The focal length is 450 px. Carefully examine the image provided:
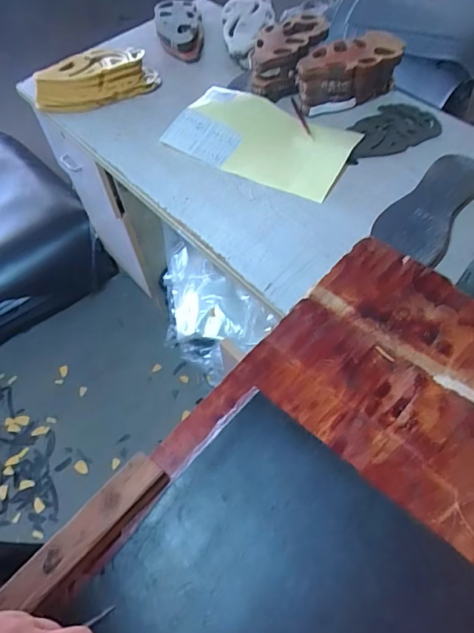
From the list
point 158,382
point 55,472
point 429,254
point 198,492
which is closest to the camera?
point 198,492

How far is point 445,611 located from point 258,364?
261 mm

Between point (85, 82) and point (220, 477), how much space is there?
2.978ft

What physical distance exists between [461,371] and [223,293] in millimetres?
748

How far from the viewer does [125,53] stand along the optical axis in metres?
0.979

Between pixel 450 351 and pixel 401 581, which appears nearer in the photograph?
pixel 401 581

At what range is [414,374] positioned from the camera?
0.455 meters

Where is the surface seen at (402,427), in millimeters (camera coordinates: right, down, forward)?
(159, 106, 426)

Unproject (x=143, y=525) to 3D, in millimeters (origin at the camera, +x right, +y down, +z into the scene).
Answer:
(-84, 186, 397)

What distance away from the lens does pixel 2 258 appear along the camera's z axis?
1453 millimetres

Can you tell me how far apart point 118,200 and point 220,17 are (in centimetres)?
50.1

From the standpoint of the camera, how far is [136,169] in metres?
0.880

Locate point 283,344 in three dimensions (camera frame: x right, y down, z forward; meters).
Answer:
(0.051, 0.031, 0.488)

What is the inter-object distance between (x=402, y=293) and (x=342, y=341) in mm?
96

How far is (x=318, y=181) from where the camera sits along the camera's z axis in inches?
31.43

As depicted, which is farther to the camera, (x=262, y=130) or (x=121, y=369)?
(x=121, y=369)

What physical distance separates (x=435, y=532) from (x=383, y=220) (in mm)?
490

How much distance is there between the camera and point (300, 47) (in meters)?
0.888

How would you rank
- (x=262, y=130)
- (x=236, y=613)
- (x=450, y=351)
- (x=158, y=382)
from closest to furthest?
1. (x=236, y=613)
2. (x=450, y=351)
3. (x=262, y=130)
4. (x=158, y=382)

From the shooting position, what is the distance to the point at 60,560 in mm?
368

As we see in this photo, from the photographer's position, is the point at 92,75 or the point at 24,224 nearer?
the point at 92,75

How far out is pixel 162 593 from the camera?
367mm

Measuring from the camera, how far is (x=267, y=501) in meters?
0.400
